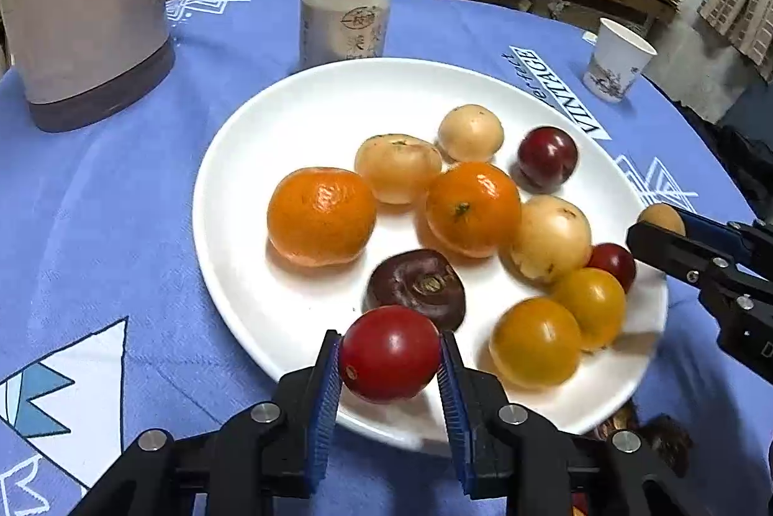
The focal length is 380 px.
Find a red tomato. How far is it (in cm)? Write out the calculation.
Pixel: (390, 350)
Opposite edges: (339, 353), (439, 353)
Apparent span = 439 - 339 = 100 px
Physical span ≈ 2.8 cm
Depth = focal length · physical span / apparent span = 380 · 2.8 / 100 = 10.6 cm
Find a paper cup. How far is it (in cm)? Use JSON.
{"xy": [621, 55], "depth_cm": 32.0}
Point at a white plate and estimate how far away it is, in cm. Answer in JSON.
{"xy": [314, 117], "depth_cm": 22.8}
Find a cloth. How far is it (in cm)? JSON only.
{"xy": [76, 294], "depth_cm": 15.0}
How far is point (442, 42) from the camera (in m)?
0.364
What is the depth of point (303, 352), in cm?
13.9
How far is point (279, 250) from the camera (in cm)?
15.7
